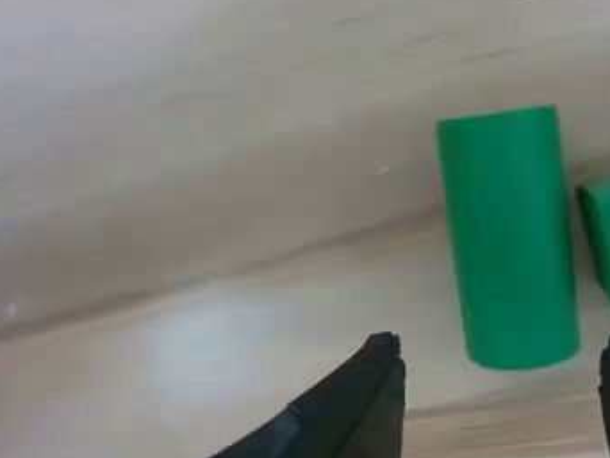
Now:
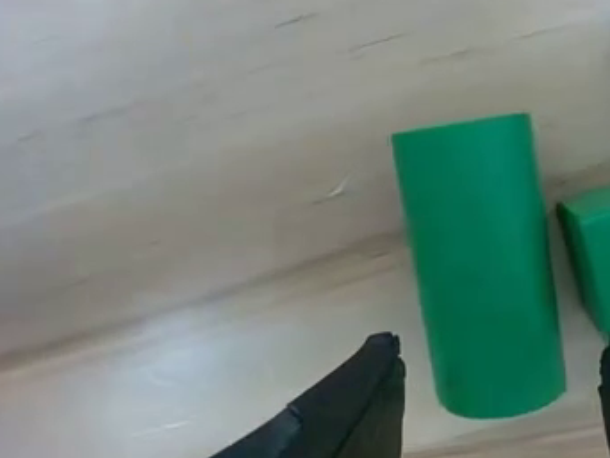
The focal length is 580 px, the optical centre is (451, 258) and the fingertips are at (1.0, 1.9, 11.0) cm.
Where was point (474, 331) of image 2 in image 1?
[501, 293]
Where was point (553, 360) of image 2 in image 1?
[569, 323]
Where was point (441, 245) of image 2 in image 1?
[476, 218]
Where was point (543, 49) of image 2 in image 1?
[570, 50]
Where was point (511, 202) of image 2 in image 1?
[537, 184]
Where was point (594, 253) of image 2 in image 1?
[609, 230]
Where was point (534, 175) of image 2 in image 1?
[558, 161]
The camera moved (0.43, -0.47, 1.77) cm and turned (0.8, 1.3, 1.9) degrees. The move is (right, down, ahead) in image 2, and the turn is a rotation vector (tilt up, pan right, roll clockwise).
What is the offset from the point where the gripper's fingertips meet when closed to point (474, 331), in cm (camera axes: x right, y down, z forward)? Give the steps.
Match in image 1: (501, 293)
Lens distortion: small
With the camera's turn undone = (501, 293) rotated by (-0.8, -1.3, -1.9) degrees = (489, 300)
Shift in y = 300 − 331 = -31 px
Pixels from centre = 300 − 258 = 42 px
Depth = (focal length × move down − pixels from centre × move ahead) ÷ shift = (580 × (-0.47) − 42 × 1.77) ÷ (-31) = (-272.6 − 74.34) ÷ (-31) = -346.94 ÷ (-31) = 11.2 cm
Right of the camera = (x − centre x) × depth ÷ focal length = (474 − 451) × 11.2 ÷ 580 = 0.4 cm
Down from the camera = (y − centre y) × depth ÷ focal length = (331 − 258) × 11.2 ÷ 580 = 1.4 cm
Offset = (right, down, depth) − fingertips = (0.4, 1.4, 11.2) − (1.0, 1.9, 11.0) = (-0.6, -0.5, 0.2) cm
Between the fingers? yes
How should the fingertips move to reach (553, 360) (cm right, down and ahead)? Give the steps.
Match in image 1: (569, 323)
Lens distortion: small
With the camera's turn undone = (569, 323) rotated by (-0.8, -1.3, -1.9) degrees = (558, 327)
Shift in y = 327 − 360 = -33 px
Pixels from centre = 327 − 258 = 69 px
Depth = (focal length × move down − pixels from centre × move ahead) ÷ shift = (580 × (-0.47) − 69 × 1.77) ÷ (-33) = (-272.6 − 122.13) ÷ (-33) = -394.73 ÷ (-33) = 12.0 cm
Right of the camera = (x − centre x) × depth ÷ focal length = (553 − 451) × 12.0 ÷ 580 = 2.1 cm
Down from the camera = (y − centre y) × depth ÷ focal length = (360 − 258) × 12.0 ÷ 580 = 2.1 cm
Offset = (right, down, depth) − fingertips = (2.1, 2.1, 12.0) − (1.0, 1.9, 11.0) = (1.1, 0.2, 1.0) cm
Between the fingers? maybe
